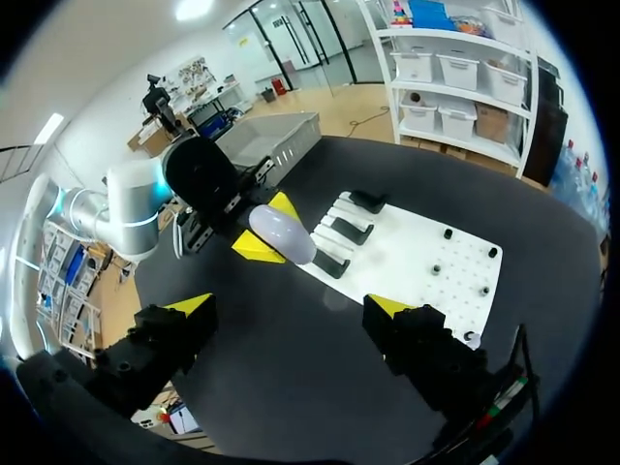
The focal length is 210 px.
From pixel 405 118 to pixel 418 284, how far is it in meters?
1.616

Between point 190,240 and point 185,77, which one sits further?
point 185,77

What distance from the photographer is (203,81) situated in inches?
125.07

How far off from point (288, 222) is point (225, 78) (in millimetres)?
4908

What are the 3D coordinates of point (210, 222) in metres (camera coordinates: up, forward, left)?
(0.004, 0.204, 0.092)

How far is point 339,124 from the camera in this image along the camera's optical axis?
209.5 cm

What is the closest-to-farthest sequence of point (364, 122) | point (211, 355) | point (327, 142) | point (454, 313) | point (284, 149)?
point (454, 313)
point (211, 355)
point (284, 149)
point (327, 142)
point (364, 122)

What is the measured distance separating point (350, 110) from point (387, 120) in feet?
1.940

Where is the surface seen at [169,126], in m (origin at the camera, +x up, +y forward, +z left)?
(1.128, 1.782, 1.455)

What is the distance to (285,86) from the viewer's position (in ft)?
12.316

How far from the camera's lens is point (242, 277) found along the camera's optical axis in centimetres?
34.0

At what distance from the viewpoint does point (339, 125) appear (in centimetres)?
208.6

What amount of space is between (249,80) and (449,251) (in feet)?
16.976

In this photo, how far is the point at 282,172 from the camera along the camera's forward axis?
465 millimetres

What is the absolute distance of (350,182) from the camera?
379 millimetres

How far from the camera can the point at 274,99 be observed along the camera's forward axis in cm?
376.1

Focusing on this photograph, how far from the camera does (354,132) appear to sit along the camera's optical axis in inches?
74.69

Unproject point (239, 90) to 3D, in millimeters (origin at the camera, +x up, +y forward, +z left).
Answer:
(3093, 3799, 1321)

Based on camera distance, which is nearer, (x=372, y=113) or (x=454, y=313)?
(x=454, y=313)

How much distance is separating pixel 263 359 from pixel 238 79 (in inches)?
200.07

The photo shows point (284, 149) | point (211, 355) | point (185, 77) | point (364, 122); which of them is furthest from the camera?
point (185, 77)

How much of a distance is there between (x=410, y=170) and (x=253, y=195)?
0.983 ft

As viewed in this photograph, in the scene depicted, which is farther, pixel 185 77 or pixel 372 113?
pixel 185 77
